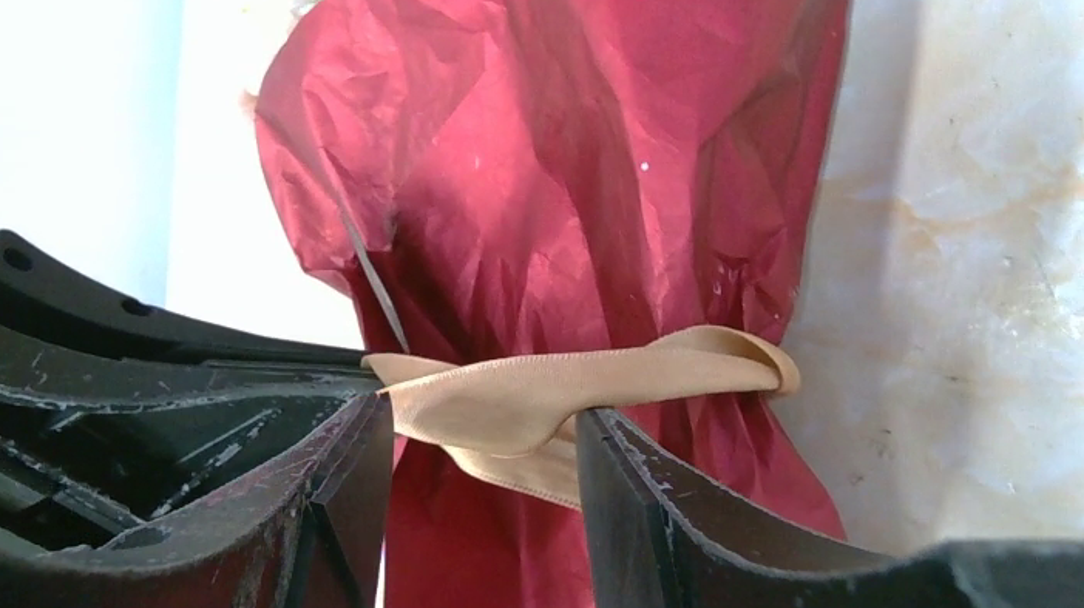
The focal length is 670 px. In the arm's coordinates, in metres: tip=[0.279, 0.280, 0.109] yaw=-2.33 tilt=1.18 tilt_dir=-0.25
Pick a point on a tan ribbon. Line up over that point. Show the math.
Tan ribbon: pixel (490, 409)
Where the gripper would land: (501, 405)
Gap right in the picture: about -0.004 m
Gap up in the picture: about -0.001 m
Picture right, in the arm's axes = (cos(yaw), sin(yaw)) = (cos(-2.33), sin(-2.33)) = (-0.688, -0.725)
Picture up, in the arm's axes = (-sin(yaw), cos(yaw)) = (0.725, -0.688)
Move = gap right * picture right + gap up * picture up = -0.004 * (-0.688, -0.725) + (-0.001) * (0.725, -0.688) = (0.002, 0.004) m
Target = tip + move = (0.279, 0.280) + (0.002, 0.004) = (0.281, 0.284) m
Distance to move = sqrt(0.002^2 + 0.004^2) = 0.004 m
Lined up before moving (within 0.02 m)? 0.004 < 0.02, so yes
